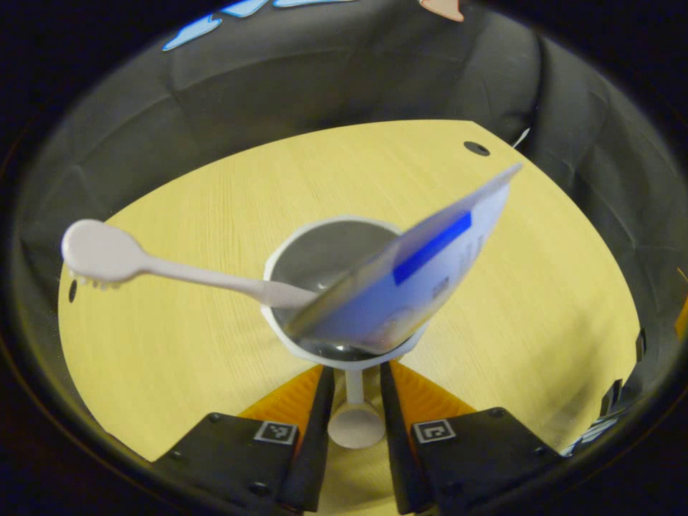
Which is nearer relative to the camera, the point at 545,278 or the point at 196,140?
the point at 545,278

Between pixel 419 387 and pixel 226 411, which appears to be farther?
pixel 226 411

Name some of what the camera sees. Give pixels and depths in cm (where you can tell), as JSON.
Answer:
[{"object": "pale wooden desktop", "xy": [192, 337], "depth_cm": 18.7}, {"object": "side handle", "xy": [355, 419]}]

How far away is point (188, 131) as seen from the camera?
303mm

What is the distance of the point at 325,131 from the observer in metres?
0.365

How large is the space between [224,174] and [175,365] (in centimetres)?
31.1

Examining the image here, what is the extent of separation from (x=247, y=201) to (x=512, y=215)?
371 millimetres

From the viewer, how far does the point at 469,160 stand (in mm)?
327

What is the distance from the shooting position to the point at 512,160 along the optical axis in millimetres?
347

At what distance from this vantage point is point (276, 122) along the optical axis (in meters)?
0.370

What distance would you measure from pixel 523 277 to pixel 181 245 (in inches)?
16.88

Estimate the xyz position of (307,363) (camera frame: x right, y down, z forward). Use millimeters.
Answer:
(-33, 105, 180)

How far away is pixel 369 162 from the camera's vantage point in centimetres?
31.0

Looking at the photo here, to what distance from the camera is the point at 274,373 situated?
0.569 feet

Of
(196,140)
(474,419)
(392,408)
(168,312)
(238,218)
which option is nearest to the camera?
(474,419)

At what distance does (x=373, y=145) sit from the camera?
337 mm

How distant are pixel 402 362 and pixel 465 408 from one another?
0.386 ft

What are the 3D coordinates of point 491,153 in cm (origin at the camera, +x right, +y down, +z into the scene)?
(29.6, -24.5, 35.0)
